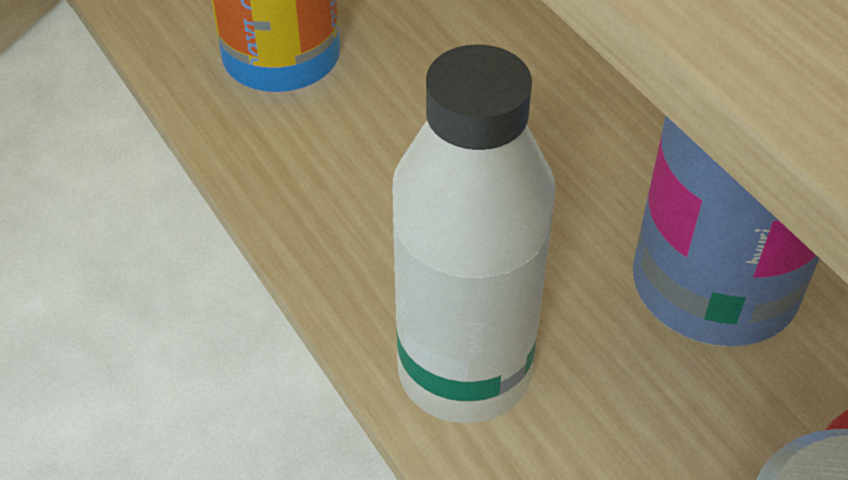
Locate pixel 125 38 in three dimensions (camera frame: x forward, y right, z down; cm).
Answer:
(56.7, -14.2, -9.6)

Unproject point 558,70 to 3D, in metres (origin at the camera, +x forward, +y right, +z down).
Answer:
(0.553, 0.062, -0.078)

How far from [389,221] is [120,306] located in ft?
0.374

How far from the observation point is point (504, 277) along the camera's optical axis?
369 millimetres

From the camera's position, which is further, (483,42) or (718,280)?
(483,42)

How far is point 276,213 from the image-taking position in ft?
1.632

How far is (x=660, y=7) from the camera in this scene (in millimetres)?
185

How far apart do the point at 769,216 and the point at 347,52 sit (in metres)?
0.239

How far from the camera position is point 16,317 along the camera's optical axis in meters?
0.477

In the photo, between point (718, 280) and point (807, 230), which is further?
point (718, 280)

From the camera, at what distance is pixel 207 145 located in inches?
20.56

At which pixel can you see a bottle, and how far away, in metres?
[471,238], 0.354 metres

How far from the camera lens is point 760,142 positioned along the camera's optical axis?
168 millimetres

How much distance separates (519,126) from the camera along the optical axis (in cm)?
33.8

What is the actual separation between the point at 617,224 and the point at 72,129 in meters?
0.249

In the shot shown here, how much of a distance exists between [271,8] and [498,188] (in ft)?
0.652

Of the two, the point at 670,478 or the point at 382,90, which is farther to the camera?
the point at 382,90

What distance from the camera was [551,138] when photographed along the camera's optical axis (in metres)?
0.525
